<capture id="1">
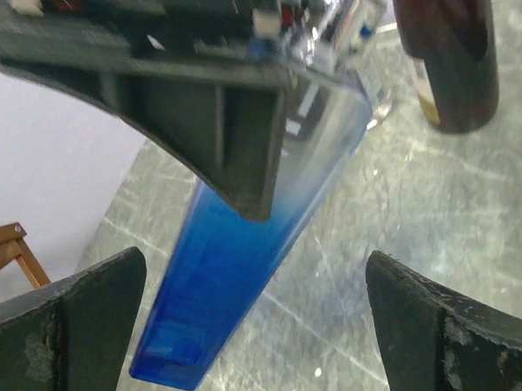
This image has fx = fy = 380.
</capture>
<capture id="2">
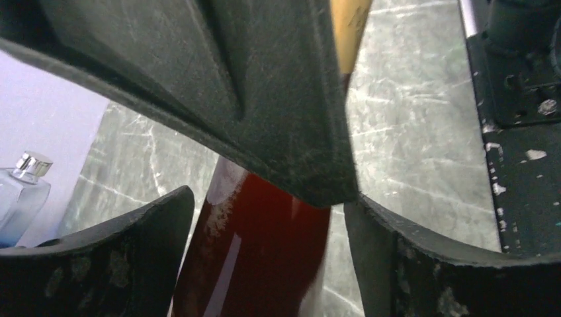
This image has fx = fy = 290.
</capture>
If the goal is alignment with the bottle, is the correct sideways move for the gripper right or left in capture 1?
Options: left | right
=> right
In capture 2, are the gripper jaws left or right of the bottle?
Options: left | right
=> right
